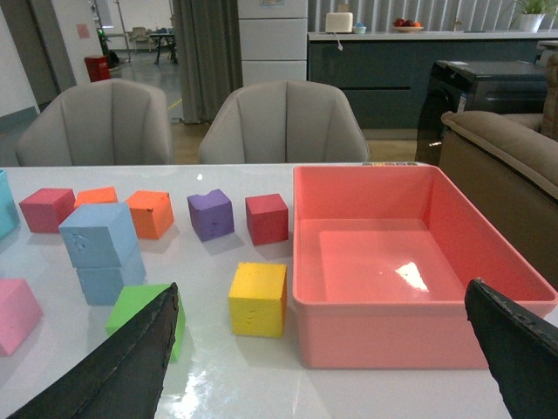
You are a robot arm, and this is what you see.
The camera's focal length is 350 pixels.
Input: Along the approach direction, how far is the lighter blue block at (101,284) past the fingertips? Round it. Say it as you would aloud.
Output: ten inches
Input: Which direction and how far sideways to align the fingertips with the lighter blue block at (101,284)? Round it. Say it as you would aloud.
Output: left by nine inches
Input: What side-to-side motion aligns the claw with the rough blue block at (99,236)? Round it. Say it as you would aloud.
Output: left by nine inches
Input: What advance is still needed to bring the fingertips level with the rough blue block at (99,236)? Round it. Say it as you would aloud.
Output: ten inches
